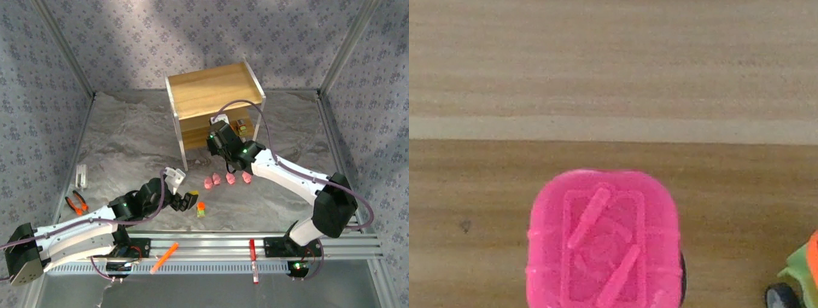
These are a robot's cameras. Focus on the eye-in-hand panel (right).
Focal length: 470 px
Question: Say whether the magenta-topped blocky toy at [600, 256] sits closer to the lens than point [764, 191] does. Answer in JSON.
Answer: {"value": true}

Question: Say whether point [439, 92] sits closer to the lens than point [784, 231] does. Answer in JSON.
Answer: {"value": false}

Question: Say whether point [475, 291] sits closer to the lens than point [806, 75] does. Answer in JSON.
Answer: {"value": true}

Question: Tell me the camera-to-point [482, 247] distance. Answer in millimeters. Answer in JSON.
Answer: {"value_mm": 135}

